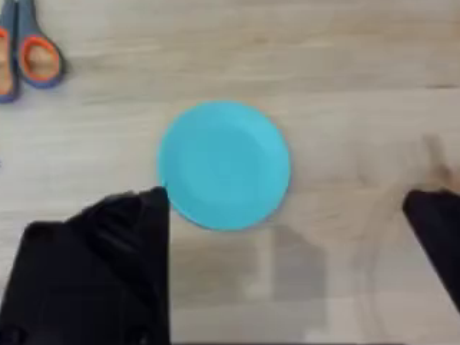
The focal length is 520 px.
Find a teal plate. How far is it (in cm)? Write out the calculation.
Position in the image: (225, 158)
Edges: (158, 166), (290, 166)
Apparent size = 290 - 158 = 132 px
True size ≈ 11.4 cm
Depth = focal length * true size / apparent size = 520 * 11.4 / 132 = 44.9 cm
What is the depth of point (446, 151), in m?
0.47
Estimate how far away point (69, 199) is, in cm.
44.4
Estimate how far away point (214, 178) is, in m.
0.45
